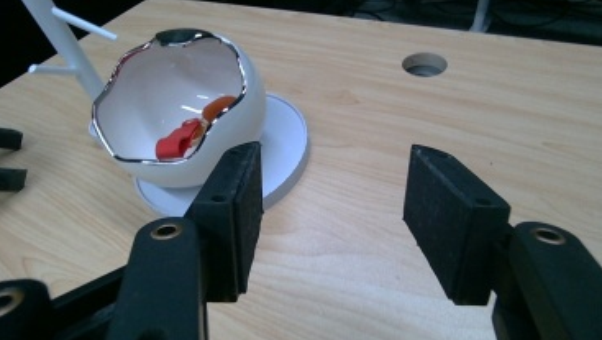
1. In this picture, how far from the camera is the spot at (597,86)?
approx. 0.341 m
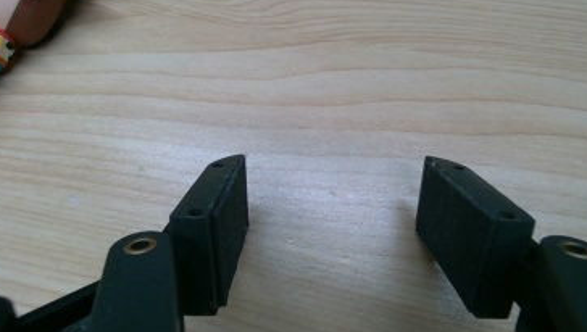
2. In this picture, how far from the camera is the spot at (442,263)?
approx. 0.081 m
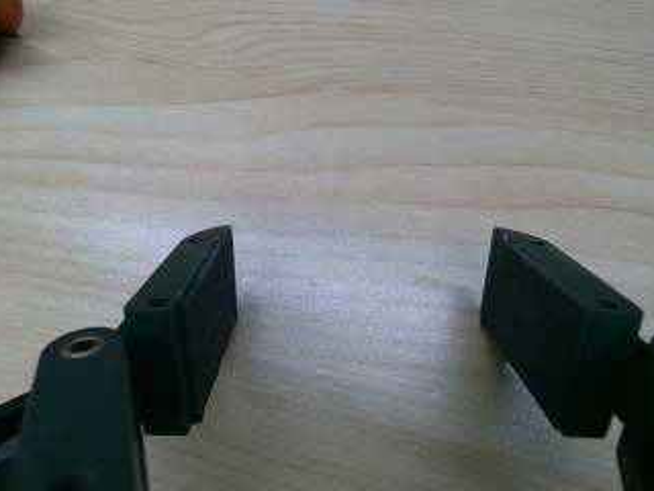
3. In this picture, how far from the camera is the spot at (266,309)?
approx. 0.109 m
